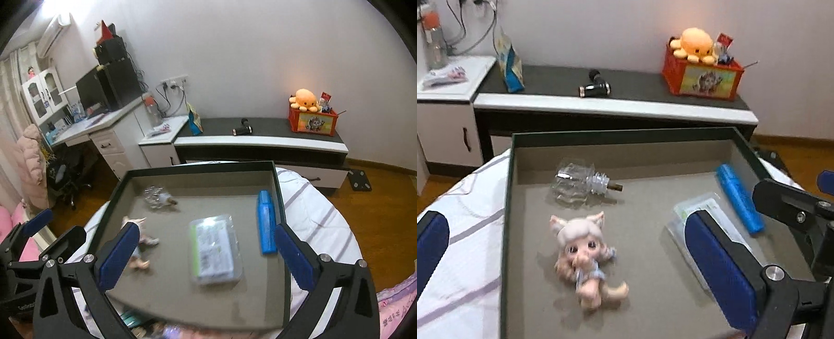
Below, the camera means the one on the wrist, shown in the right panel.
Need depth of the spot at [687, 187] from the camera. (Unit: cm)
Answer: 34.5
How far off is the tray located at [508, 242] from whoever took this picture? (Unit: cm)
Answer: 21.0
In this picture, how far from the camera is the doll located at [585, 259]? (Unit: cm)
Answer: 21.5
Please estimate how far the doll located at [585, 259] lies from the tray located at [508, 242]. (Unit: cm)
Answer: 6.3
Measure how far the spot at [710, 57] and the spot at [683, 86] are from each other. (Unit: cm)
Answer: 17.0
what depth is the spot at [643, 29] at
(Unit: cm)
Answer: 116.9
How far does the spot at [513, 32] lie from the point of view of this shot? (Unit: cm)
Answer: 108.1
Not the pixel distance, the real one: how far is the spot at [687, 187] from the spot at [595, 3]? (Unit: cm)
Answer: 102.8
